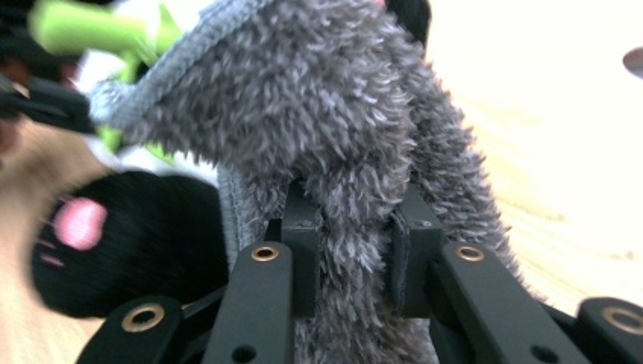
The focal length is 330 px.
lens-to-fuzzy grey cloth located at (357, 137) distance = 7.9 cm.
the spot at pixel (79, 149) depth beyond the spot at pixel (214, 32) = 22.2 cm.
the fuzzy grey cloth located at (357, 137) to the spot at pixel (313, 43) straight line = 2.4 cm.
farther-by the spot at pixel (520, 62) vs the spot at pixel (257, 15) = 19.2 cm.
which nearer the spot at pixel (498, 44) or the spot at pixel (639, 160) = The spot at pixel (639, 160).
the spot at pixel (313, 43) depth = 7.6 cm.
